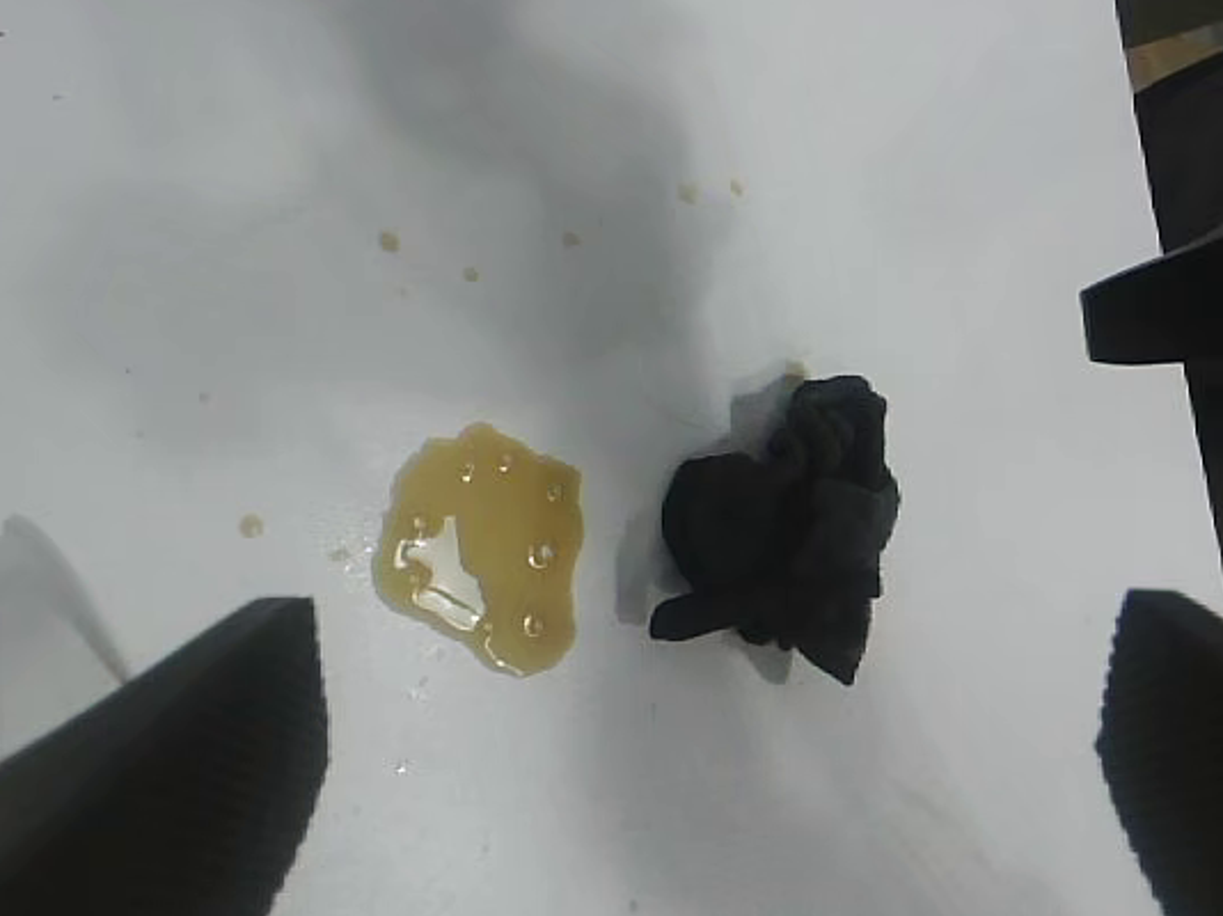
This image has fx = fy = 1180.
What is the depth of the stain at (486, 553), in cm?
32.5
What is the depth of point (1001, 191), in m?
0.548
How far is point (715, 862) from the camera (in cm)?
36.6
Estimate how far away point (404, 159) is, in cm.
31.2
